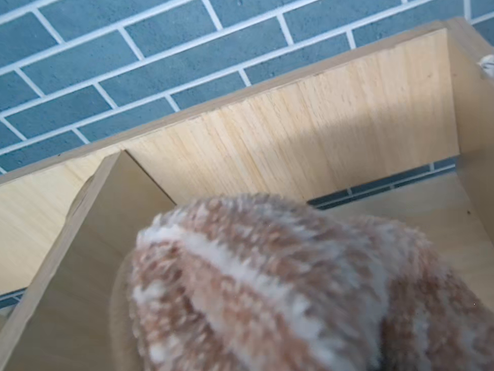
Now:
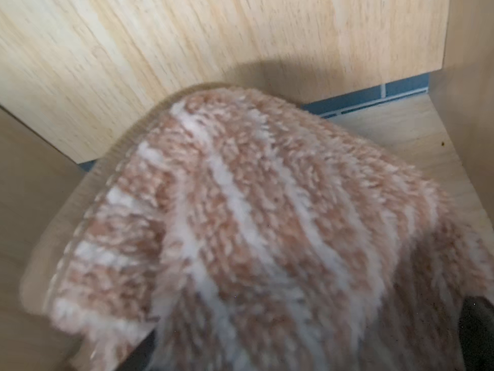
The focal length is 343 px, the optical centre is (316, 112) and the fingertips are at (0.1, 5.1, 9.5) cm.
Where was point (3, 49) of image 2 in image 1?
[176, 161]
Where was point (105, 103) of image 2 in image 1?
[226, 189]
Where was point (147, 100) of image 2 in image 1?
[251, 189]
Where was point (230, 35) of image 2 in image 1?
[306, 143]
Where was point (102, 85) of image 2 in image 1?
[226, 178]
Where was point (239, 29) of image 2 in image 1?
[312, 140]
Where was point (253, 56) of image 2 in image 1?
[321, 155]
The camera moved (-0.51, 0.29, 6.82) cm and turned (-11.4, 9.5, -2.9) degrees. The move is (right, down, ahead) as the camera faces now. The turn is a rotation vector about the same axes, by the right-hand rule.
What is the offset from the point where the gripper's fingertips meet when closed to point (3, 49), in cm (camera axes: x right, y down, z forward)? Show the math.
In image 1: (176, 161)
Lens distortion: small
With the camera's turn undone = (176, 161) rotated by (11.4, -9.5, 2.9) degrees = (105, 84)
Parallax in x = 105 − 3 = 102 px
Pixels from centre = 105 − 316 = -211 px
Depth = (focal length × move right − pixels from centre × move ahead) ÷ parallax = (343 × (-0.51) − (-211) × 6.82) ÷ 102 = (-174.93 − (-1439.02)) ÷ 102 = 1264.09 ÷ 102 = 12.4 cm
Right of the camera ≈ -11.4 cm
Down from the camera ≈ -2.1 cm
From the fingertips = (right, down, depth) − fingertips = (-11.4, -2.1, 12.4) − (0.1, 5.1, 9.5) = (-11.5, -7.2, 2.9) cm
Between the fingers? no
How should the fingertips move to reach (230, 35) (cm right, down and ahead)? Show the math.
In image 1: (306, 143)
Lens distortion: small, but non-square pixels can throw off triangulation
Depth ≈ 13.4 cm
Right of the camera ≈ -3.4 cm
Down from the camera ≈ -2.8 cm
From the fingertips = (right, down, depth) − fingertips = (-3.4, -2.8, 13.4) − (0.1, 5.1, 9.5) = (-3.5, -7.9, 3.9) cm
Between the fingers? no
